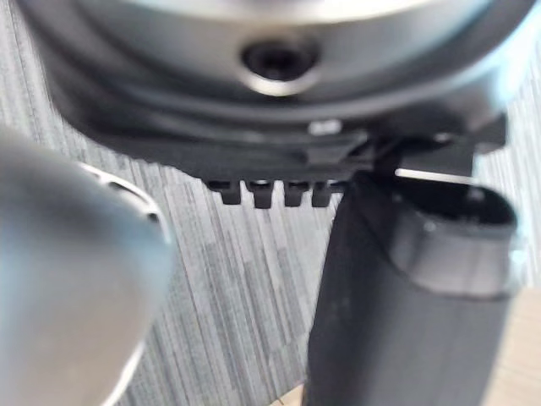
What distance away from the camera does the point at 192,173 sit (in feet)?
0.266

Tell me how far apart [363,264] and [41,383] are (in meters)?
0.119

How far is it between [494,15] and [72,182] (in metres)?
0.152

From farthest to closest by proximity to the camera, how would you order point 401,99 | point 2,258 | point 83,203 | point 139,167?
point 139,167 → point 83,203 → point 2,258 → point 401,99

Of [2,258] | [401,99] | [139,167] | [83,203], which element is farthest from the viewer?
[139,167]

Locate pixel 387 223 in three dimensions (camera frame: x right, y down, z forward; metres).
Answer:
(0.021, 0.001, 0.050)

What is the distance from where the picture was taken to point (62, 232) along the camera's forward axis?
95mm

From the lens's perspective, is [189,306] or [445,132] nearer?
[445,132]

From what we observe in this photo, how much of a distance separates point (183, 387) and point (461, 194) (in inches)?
25.88

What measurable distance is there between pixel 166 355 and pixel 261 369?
22.6 cm

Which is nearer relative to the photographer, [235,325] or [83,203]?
[83,203]

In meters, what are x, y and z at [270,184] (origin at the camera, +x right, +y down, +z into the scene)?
(-0.004, -0.015, 0.109)

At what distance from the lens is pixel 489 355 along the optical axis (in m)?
0.052

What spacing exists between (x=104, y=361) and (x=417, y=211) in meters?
0.148

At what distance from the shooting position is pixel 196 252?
547 millimetres

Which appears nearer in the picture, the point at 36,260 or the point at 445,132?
the point at 445,132

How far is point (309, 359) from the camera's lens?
0.071m

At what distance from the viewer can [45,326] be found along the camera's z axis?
8.7cm

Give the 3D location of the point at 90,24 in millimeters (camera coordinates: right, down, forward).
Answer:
(-29, -29, 37)

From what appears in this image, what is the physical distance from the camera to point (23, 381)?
0.081 m

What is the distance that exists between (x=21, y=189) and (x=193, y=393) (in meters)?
0.610

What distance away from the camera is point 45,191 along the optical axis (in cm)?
9.6

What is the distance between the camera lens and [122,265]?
134 millimetres
